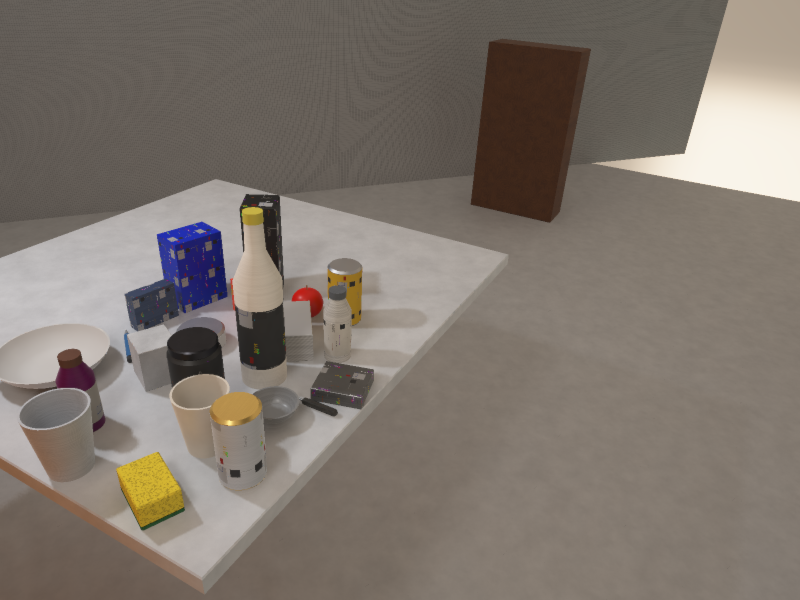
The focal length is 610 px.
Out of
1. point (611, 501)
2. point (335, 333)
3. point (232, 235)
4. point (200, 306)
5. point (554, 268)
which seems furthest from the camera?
point (554, 268)

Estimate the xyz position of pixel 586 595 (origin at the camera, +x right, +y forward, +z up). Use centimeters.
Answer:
(48.3, 157.1, -76.6)

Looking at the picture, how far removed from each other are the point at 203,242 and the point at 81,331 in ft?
0.878

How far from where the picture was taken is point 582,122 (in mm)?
4768

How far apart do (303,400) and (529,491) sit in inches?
44.82

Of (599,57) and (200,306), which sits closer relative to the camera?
(200,306)

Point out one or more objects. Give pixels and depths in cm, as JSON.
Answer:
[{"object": "block", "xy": [298, 331], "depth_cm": 106.5}]

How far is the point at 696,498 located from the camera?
1879 mm

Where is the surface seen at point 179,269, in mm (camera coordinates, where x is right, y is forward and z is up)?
(-420, 1155, 58)

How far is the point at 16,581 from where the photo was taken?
1.526 m

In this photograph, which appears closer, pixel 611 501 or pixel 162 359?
pixel 162 359

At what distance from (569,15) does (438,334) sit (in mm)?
3866

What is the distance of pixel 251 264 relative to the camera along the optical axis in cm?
91.1

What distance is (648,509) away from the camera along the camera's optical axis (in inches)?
72.11

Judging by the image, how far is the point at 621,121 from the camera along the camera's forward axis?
493.0cm

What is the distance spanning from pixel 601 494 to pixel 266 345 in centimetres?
134.1

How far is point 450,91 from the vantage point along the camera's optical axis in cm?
416.8

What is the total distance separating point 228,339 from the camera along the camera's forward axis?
3.711ft
